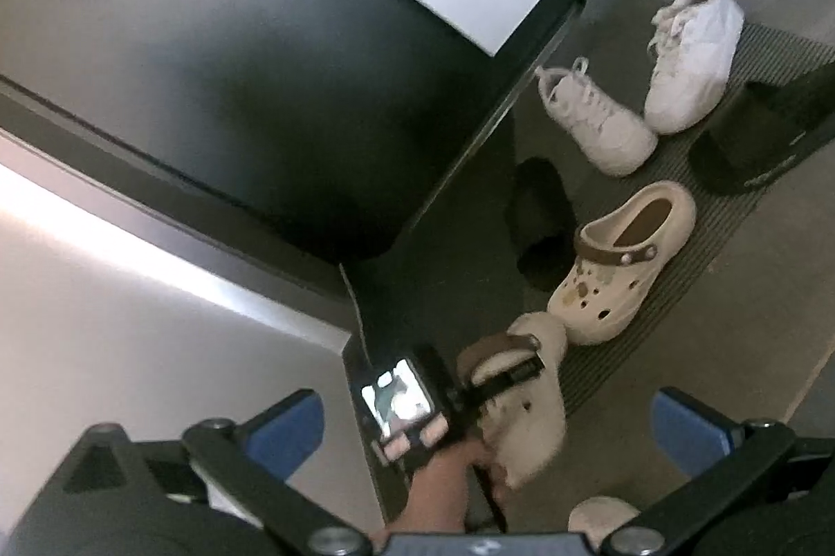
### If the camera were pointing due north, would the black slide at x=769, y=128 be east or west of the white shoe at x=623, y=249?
east

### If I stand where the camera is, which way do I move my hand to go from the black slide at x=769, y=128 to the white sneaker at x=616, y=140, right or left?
left

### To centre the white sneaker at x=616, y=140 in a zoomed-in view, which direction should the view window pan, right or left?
right

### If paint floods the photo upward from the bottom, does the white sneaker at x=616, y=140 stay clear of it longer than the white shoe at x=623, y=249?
yes

